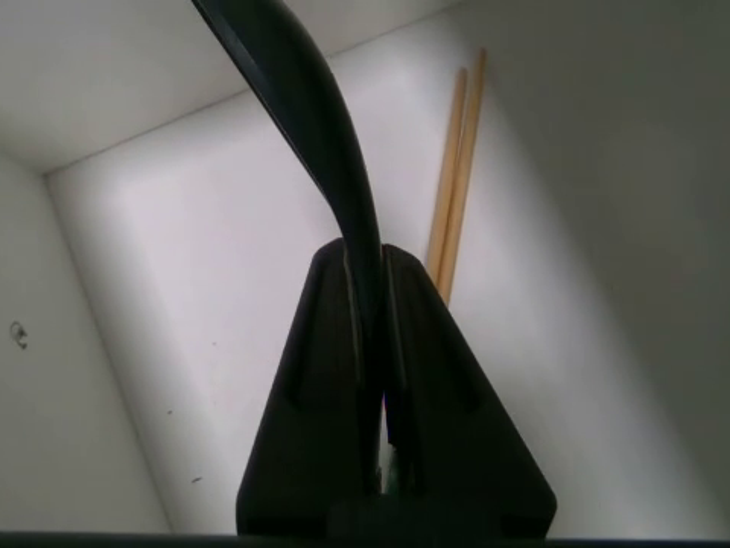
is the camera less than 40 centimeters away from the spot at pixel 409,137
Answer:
yes
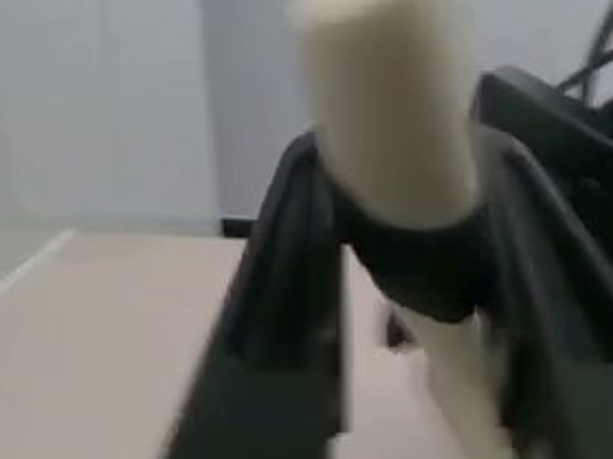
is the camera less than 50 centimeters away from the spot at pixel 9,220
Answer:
no
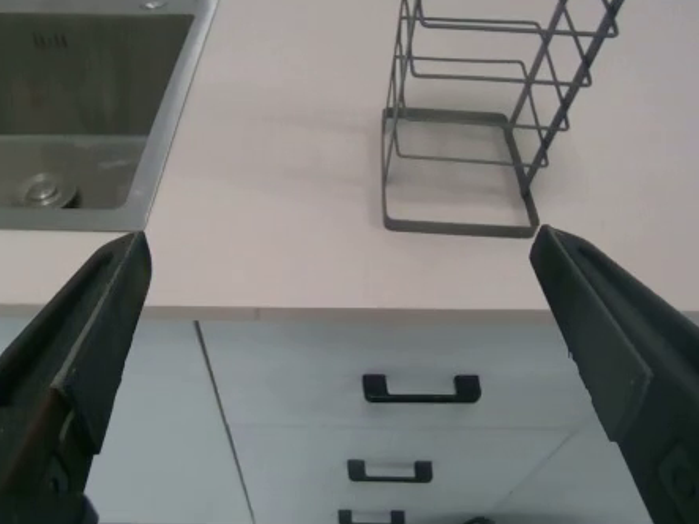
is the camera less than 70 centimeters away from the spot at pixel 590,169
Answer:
yes
